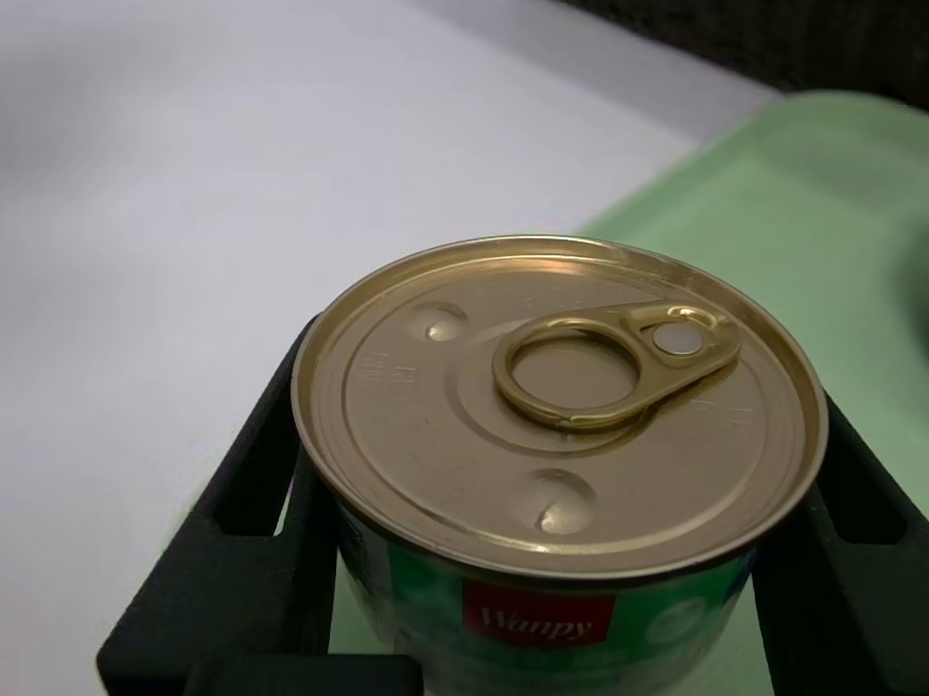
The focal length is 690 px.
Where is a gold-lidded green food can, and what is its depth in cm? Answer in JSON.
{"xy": [557, 402], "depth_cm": 8.6}
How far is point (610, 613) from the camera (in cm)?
7.0
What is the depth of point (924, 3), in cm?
19.5
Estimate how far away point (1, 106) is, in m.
0.318
